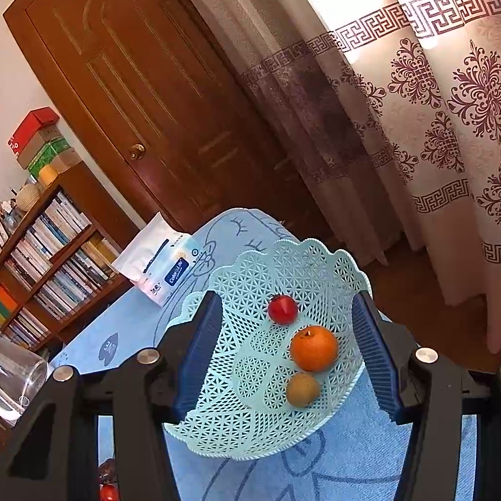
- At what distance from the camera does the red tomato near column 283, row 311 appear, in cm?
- Approx. 28.4 centimetres.
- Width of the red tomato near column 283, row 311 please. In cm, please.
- Approx. 2.9 centimetres.
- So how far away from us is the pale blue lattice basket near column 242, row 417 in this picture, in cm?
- Approx. 22.3 centimetres.
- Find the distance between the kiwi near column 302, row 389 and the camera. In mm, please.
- Approx. 206 millimetres.
